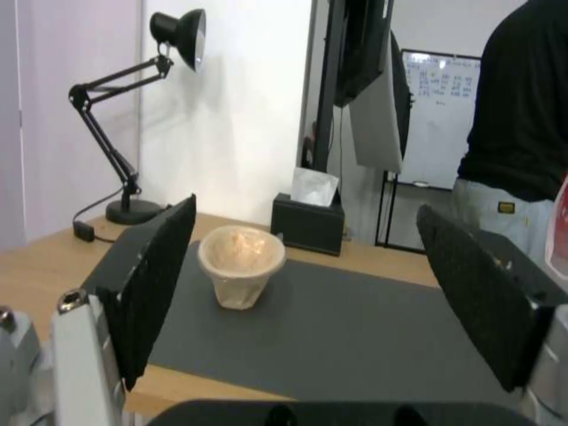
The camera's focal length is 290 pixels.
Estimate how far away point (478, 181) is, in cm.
114.7
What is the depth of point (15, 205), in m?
1.001
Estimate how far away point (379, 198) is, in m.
2.920
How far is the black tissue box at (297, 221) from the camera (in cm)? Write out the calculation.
Physical size ~ 19.4 cm
Edge pixels: (271, 219), (343, 227)
Apparent size = sqrt((343 - 271)**2 + (227 - 219)**2) = 72 px
Distance from the camera = focal length * physical size / apparent size = 290 * 19.4 / 72 = 78.1 cm
